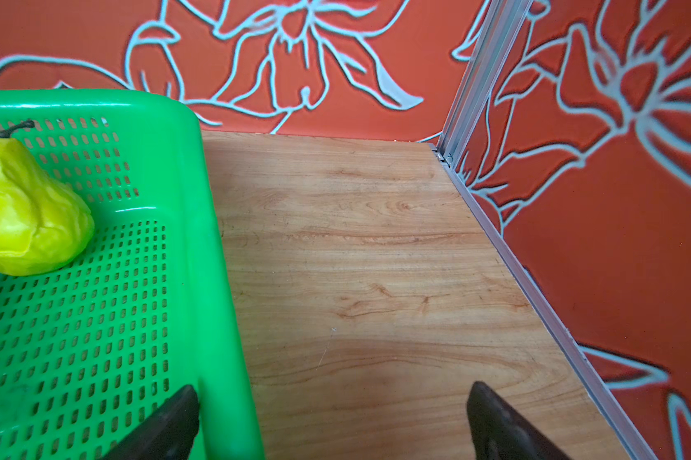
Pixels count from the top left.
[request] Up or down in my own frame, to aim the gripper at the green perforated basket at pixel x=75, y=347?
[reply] Down
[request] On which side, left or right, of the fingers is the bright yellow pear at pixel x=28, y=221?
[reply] Left
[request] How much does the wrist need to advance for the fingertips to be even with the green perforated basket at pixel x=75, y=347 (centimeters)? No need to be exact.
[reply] ~7 centimeters
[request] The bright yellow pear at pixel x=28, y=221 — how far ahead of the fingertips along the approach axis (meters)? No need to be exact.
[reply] ~0.10 meters
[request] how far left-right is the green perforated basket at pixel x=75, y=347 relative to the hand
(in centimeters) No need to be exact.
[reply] 17 centimeters left
